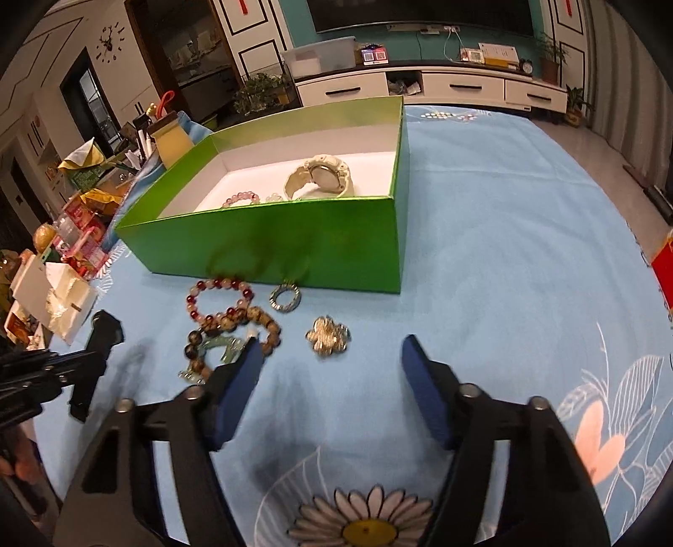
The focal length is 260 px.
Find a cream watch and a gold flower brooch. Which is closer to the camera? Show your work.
Cream watch: pixel (321, 176), depth ≈ 23.3 cm
Gold flower brooch: pixel (327, 335), depth ≈ 14.2 cm
Depths: 14.2 < 23.3
Answer: gold flower brooch
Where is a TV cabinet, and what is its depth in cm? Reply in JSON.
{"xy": [424, 84], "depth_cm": 127.1}
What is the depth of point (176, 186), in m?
0.273
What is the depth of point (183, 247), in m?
0.182
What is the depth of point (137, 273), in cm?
25.7
